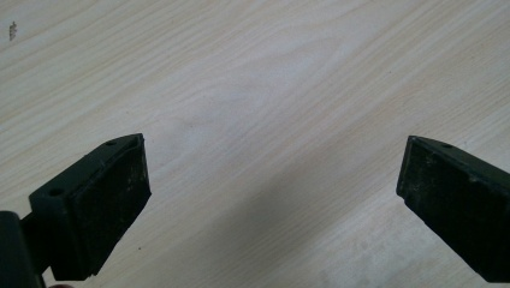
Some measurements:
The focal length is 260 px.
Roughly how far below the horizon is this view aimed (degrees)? 76°
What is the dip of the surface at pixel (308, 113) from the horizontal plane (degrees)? 0°
